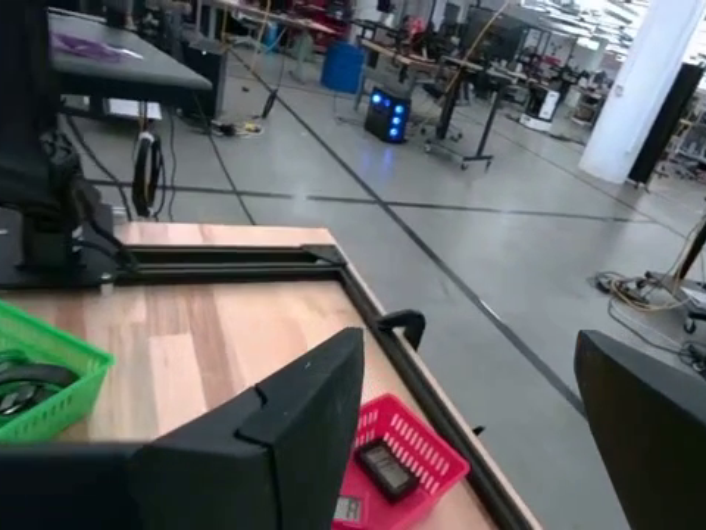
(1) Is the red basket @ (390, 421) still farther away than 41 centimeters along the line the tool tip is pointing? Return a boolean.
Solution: false
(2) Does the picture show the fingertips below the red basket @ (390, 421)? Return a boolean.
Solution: false
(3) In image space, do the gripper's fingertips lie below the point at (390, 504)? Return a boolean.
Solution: false
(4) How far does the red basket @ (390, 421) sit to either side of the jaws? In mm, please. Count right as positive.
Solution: -47
